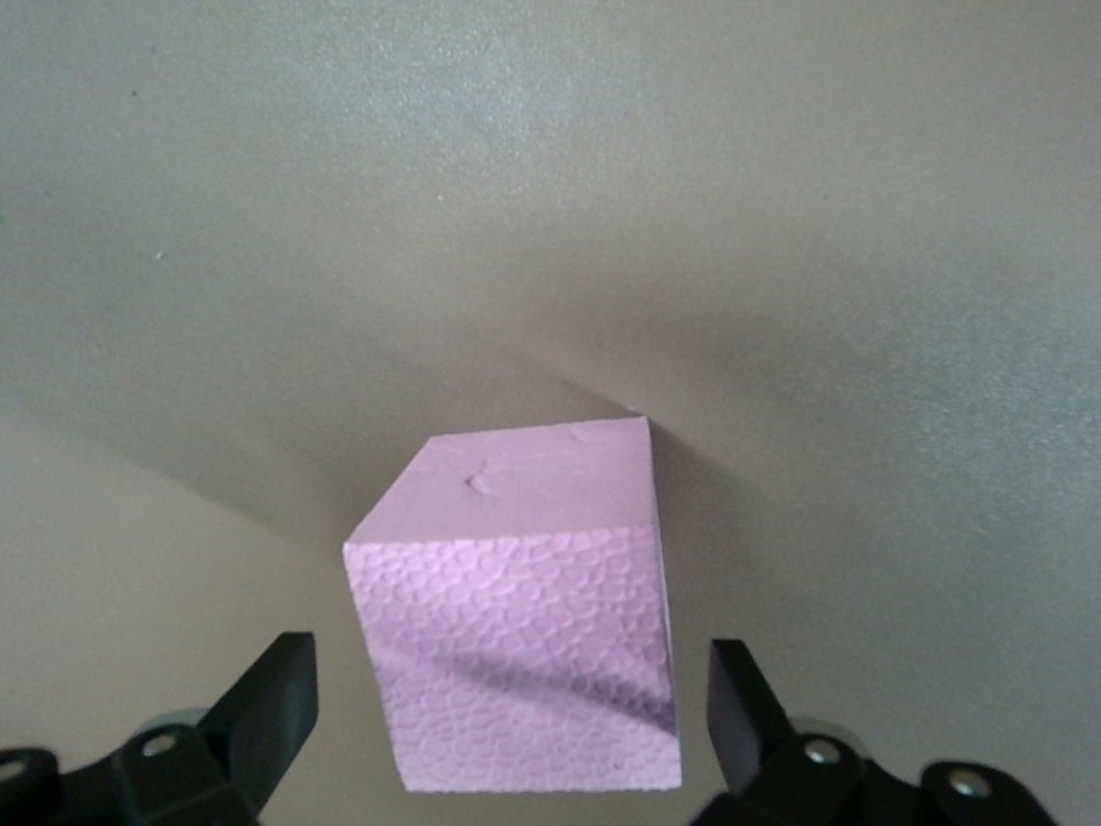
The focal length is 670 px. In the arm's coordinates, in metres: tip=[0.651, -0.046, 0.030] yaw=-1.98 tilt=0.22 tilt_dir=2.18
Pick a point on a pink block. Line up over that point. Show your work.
Pink block: pixel (506, 580)
Spot straight below the gripper: (514, 672)
Offset right in the image ≈ 0.005 m
Offset up in the image ≈ 0.043 m
Image right, in the arm's axes = (cos(yaw), sin(yaw)) = (cos(-1.98), sin(-1.98)) = (-0.398, -0.917)
Image up, in the arm's axes = (-sin(yaw), cos(yaw)) = (0.917, -0.398)
Move = offset right × image right + offset up × image up = 0.005 × (-0.398, -0.917) + 0.043 × (0.917, -0.398) = (0.037, -0.022) m
New position = tip + move = (0.651, -0.046) + (0.037, -0.022) = (0.688, -0.068) m
Distance to move = √(0.037² + (-0.022)²) = 0.043 m
Lined up to begin with (within 0.02 m)? 0.043 ≥ 0.02, so no
